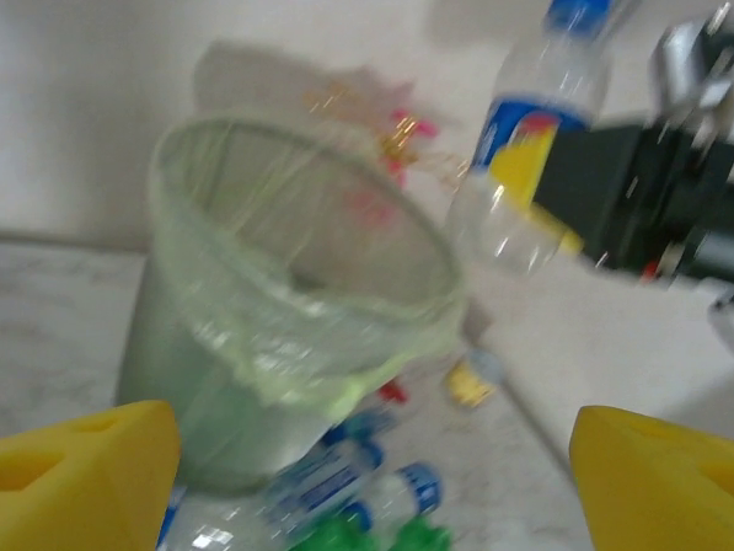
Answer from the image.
Query: When you look at this picture and think about how far things are from the camera, which would you say is nearer, pixel column 49, row 201 or pixel column 198, row 388? Return JSON.
Result: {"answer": "pixel column 198, row 388"}
Query: How far from the camera would you say pixel column 322, row 407 is in millimetres? Return JSON.
Result: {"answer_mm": 367}
Query: Could you estimate how far pixel column 192, row 23 is from the camera in millimetres? Return JSON.
Result: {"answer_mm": 516}
Query: Check the photo: how much farther is pixel column 151, row 16 than pixel column 491, row 250 in millimetres? Return JSON.
Result: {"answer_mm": 228}
Query: How far does the camera sit from pixel column 239, row 428 in millimetres? Return JSON.
Result: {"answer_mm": 381}
